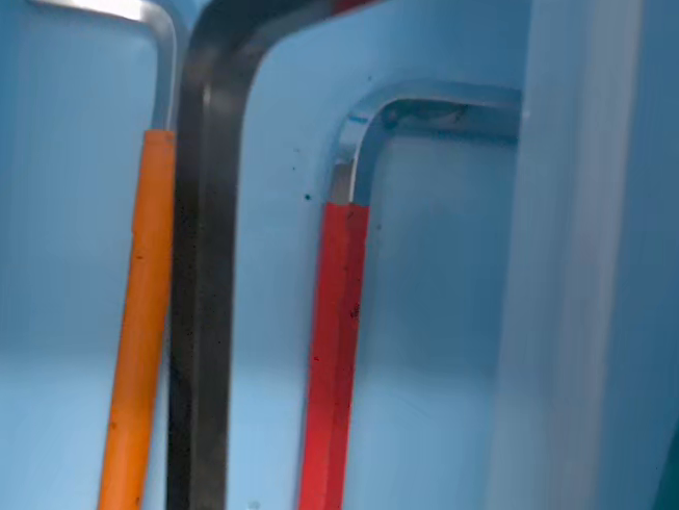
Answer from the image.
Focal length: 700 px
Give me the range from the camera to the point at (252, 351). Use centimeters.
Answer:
17.0 centimeters
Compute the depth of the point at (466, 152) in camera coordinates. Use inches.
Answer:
7.2 inches
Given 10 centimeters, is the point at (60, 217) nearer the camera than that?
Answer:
no
